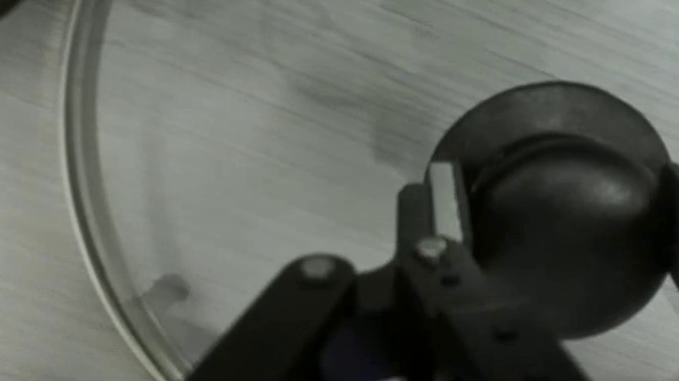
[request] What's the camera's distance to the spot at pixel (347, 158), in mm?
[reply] 246 mm
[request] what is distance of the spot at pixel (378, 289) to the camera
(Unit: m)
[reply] 0.124 m
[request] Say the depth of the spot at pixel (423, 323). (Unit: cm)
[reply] 11.4 cm
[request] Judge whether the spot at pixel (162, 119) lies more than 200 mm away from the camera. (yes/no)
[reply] yes
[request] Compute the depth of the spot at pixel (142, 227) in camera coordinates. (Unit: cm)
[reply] 26.3 cm
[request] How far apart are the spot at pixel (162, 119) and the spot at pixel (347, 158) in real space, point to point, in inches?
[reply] 2.5 in
